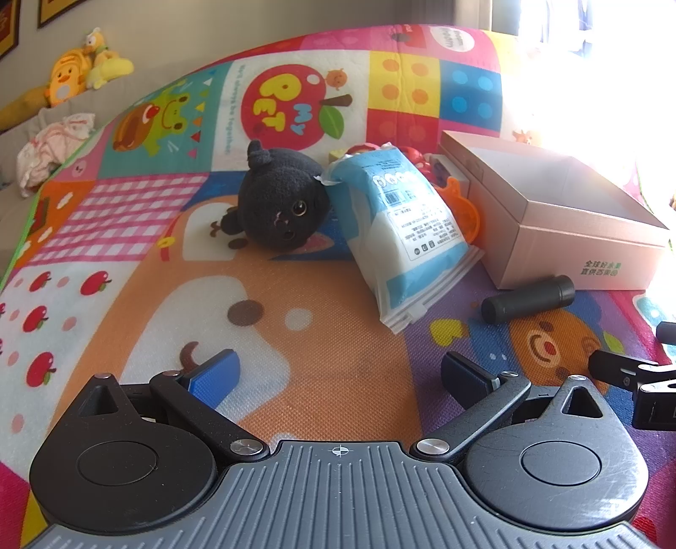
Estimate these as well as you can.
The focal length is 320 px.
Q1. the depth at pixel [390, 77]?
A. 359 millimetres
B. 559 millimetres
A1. A.

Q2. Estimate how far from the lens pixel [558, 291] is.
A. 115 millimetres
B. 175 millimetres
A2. B.

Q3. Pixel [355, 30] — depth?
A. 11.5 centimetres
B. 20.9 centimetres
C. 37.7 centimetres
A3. C.

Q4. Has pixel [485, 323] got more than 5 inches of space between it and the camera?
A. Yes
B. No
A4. A.

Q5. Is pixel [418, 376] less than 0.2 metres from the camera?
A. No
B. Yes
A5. B.

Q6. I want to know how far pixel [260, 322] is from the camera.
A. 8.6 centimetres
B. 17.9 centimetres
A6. B.

